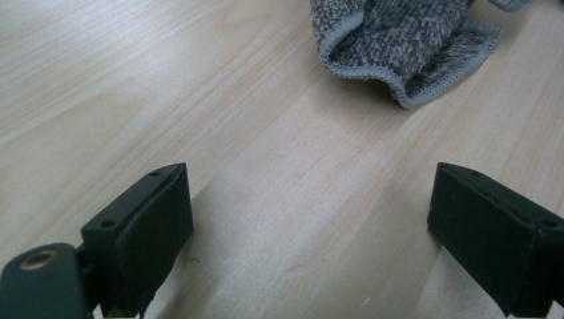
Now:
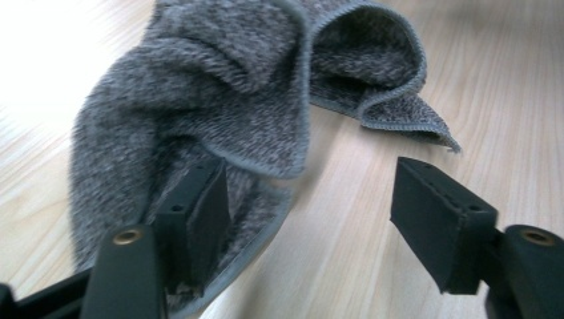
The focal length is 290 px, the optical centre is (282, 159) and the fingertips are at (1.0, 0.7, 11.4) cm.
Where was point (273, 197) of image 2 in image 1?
[478, 35]
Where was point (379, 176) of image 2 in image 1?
out of view
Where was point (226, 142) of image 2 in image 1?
out of view
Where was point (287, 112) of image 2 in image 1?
out of view
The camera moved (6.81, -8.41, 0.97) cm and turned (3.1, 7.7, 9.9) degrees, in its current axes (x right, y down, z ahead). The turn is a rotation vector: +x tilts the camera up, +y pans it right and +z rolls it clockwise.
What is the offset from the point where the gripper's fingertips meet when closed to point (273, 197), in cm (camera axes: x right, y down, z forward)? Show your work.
In image 1: (478, 35)
Lens distortion: small
Corrected for the turn = (478, 35) rotated by (-3.1, -7.7, -9.9) degrees = (402, 36)
Parallax in y = 36 - 197 = -161 px
Pixels from centre = 36 - 159 = -123 px
Depth = (focal length * move down - pixels from centre * move ahead) / parallax = (290 * (-8.41) - (-123) * 0.97) / (-161) = (-2438.9 - (-119.31)) / (-161) = -2319.59 / (-161) = 14.4 cm
Right of the camera = (x - centre x) * depth / focal length = (273 - 282) * 14.4 / 290 = -0.4 cm
Down from the camera = (y - centre y) * depth / focal length = (197 - 159) * 14.4 / 290 = 1.9 cm
Offset = (right, down, depth) - fingertips = (-0.4, 1.9, 14.4) - (1.0, 0.7, 11.4) = (-1.4, 1.2, 3.0) cm
Between the fingers? no
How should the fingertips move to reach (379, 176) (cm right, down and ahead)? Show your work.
In image 1: out of view, so can't triangulate
Depth: about 15.9 cm
Right of the camera = (x - centre x) * depth / focal length = (379 - 282) * 15.9 / 290 = 5.3 cm
Down from the camera = (y - centre y) * depth / focal length = (176 - 159) * 15.9 / 290 = 0.9 cm
Offset = (right, down, depth) - fingertips = (5.3, 0.9, 15.9) - (1.0, 0.7, 11.4) = (4.3, 0.2, 4.5) cm
Between the fingers? no
